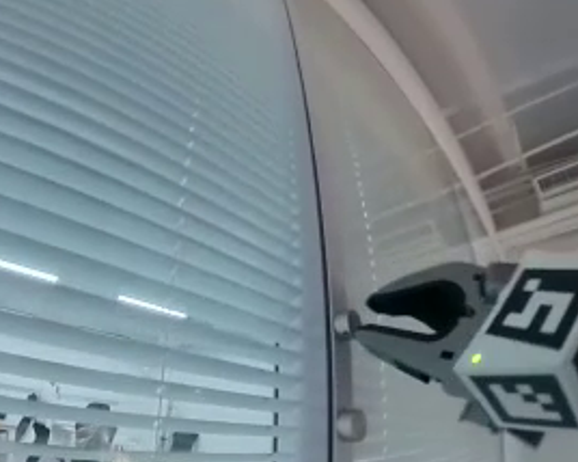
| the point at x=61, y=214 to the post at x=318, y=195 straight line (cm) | 30.3 |
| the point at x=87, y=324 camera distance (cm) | 16.8 |
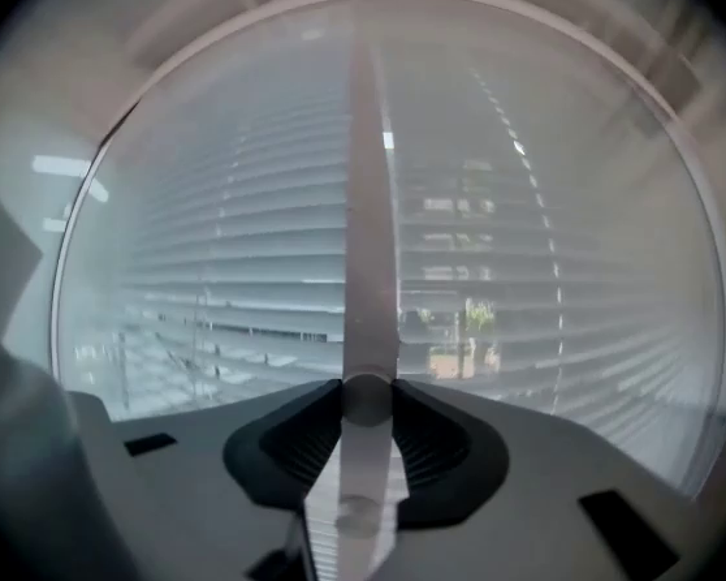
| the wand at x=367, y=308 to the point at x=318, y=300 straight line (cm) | 5.5 |
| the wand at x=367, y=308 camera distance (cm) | 11.4 |
